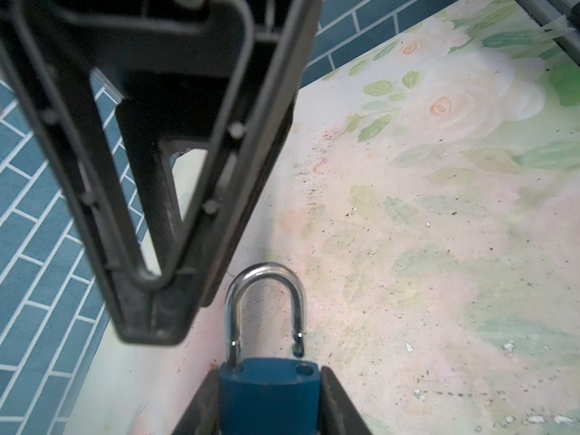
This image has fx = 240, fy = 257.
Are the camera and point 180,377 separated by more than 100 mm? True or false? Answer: True.
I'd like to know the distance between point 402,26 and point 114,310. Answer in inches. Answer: 25 in.
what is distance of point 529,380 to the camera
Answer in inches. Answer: 7 in.
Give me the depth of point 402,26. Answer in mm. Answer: 508 mm.
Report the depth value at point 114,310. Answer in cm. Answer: 5 cm.
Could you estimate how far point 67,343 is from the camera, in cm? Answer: 40 cm.
